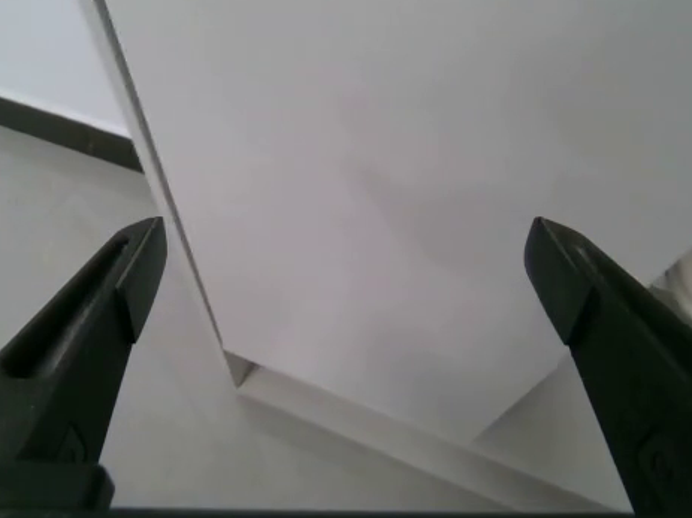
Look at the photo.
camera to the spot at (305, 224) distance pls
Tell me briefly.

Close to 304 millimeters.

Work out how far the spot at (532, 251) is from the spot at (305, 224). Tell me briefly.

It comes to 190 millimeters.

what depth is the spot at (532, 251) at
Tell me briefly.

It's 130 millimeters away.

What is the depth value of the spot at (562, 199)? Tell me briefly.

That's 224 millimeters.

